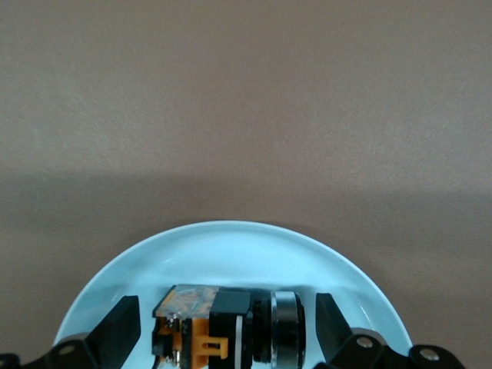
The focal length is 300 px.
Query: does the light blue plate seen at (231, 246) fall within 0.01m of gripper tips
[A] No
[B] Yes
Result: [A] No
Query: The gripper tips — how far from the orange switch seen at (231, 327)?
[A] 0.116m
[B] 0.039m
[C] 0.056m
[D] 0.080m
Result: [B] 0.039m
